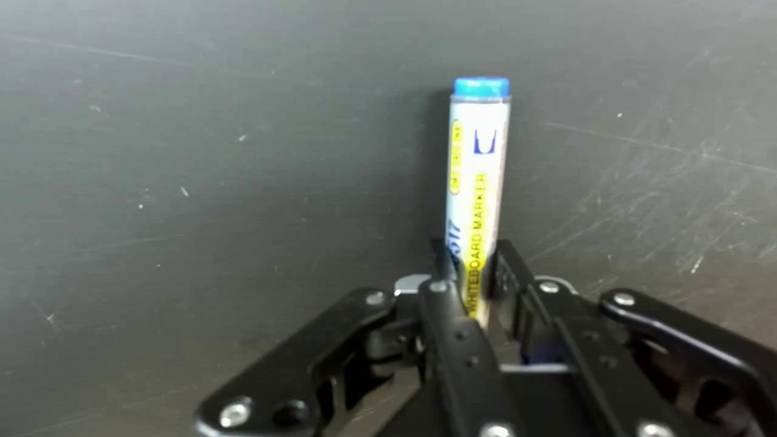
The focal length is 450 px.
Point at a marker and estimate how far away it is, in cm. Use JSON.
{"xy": [481, 93], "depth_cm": 13.6}
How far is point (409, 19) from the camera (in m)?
0.149
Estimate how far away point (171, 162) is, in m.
0.162
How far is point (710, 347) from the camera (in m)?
0.101
